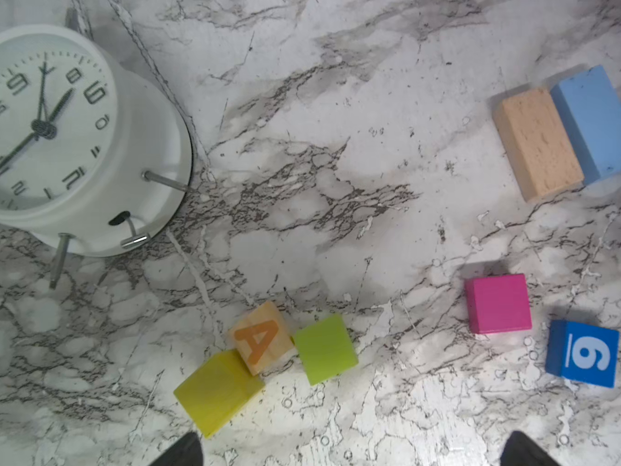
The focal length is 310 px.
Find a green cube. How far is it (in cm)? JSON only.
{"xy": [326, 347], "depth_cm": 17.7}
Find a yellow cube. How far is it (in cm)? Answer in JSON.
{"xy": [215, 398], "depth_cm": 16.3}
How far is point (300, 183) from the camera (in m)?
0.20
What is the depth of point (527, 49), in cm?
20.3
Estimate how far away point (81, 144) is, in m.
0.17
